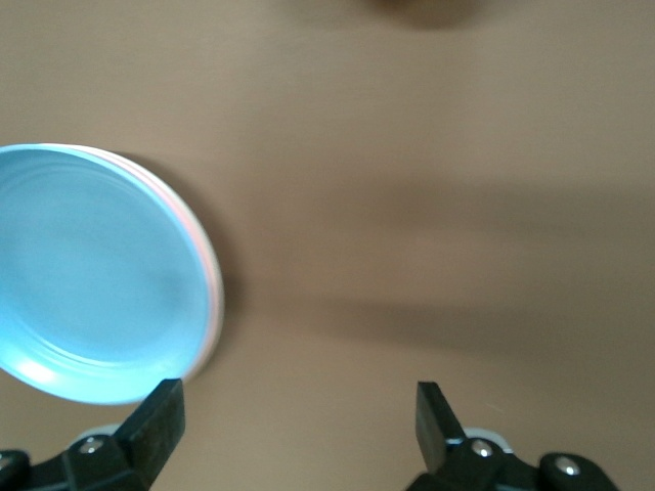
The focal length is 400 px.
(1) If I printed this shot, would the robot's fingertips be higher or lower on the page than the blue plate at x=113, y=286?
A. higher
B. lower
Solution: B.
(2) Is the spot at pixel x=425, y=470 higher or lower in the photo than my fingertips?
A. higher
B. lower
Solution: B.
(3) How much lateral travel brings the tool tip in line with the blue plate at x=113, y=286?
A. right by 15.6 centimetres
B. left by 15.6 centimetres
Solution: B.
